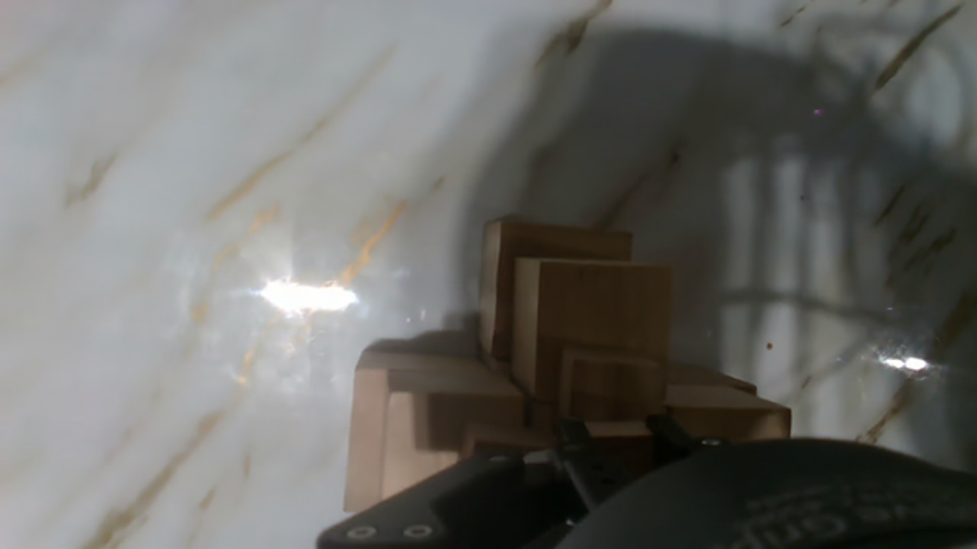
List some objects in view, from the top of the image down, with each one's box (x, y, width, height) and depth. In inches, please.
- wooden block: [479, 221, 153, 139]; 11.3 in
- wooden block: [511, 258, 161, 145]; 9.5 in
- wooden block: [559, 348, 108, 73]; 8.9 in
- wooden block: [343, 351, 182, 161]; 9.3 in
- wooden block: [669, 363, 88, 32]; 12.7 in
- wooden block: [666, 386, 125, 56]; 9.6 in
- wooden block: [380, 392, 79, 107]; 9.3 in
- wooden block: [461, 422, 96, 37]; 8.6 in

